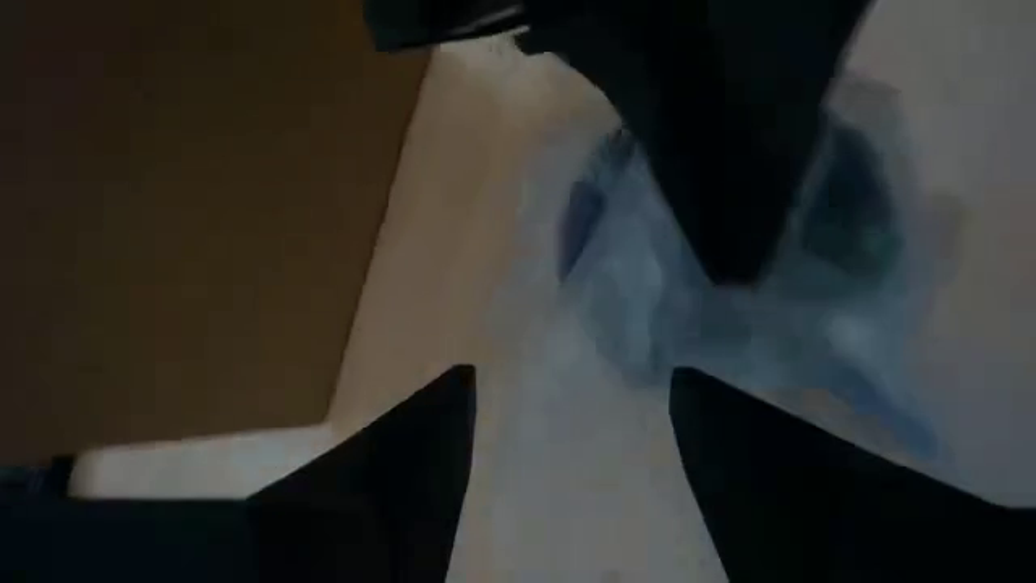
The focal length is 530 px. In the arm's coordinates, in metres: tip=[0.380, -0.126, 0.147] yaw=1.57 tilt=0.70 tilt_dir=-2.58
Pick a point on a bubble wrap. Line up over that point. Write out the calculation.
Bubble wrap: at (648, 300)
Where the gripper would land: (675, 402)
Error right in the image ≈ -0.009 m
Error up in the image ≈ 0.048 m
Image right, in the arm's axes = (cos(yaw), sin(yaw)) = (cos(1.57), sin(1.57)) = (0.001, 1.000)
Image up, in the arm's axes = (-sin(yaw), cos(yaw)) = (-1.000, 0.001)
Move = error right × image right + error up × image up = -0.009 × (0.001, 1.000) + 0.048 × (-1.000, 0.001) = (-0.048, -0.009) m
Goal = tip + move = (0.380, -0.126) + (-0.048, -0.009) = (0.332, -0.135) m
Distance to move = √((-0.048)² + (-0.009)²) = 0.049 m
Already lined up (within 0.02 m)? 0.049 ≥ 0.02, so no
